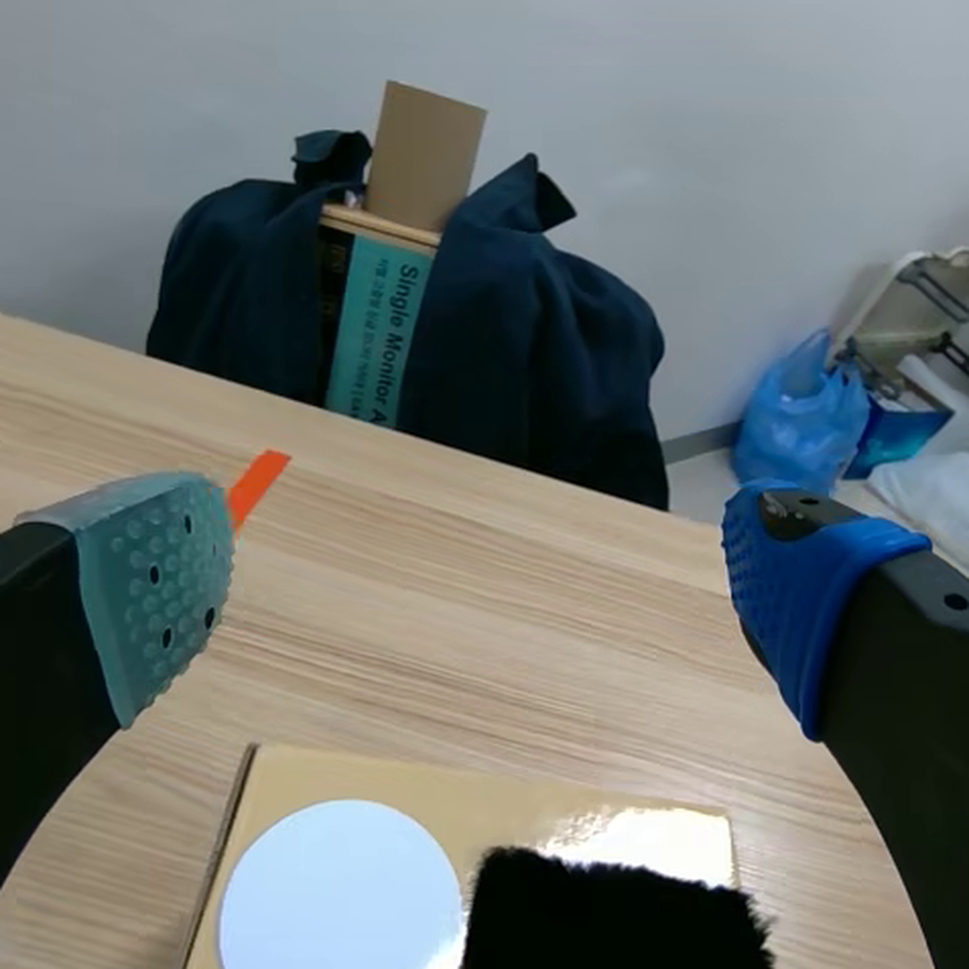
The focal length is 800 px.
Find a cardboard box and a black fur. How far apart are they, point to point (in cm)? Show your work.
Cardboard box: pixel (476, 813), depth ≈ 26.7 cm
Black fur: pixel (547, 915), depth ≈ 24.0 cm
Gap across the image ≈ 3.1 cm
Depth gap = 26.7 - 24.0 = 2.7 cm
Straight-line distance = sqrt(gap across the image^2 + depth gap^2) = sqrt(3.1^2 + 2.7^2) = 4.1 cm
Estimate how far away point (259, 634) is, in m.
0.424
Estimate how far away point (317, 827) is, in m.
0.250
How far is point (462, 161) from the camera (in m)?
0.612
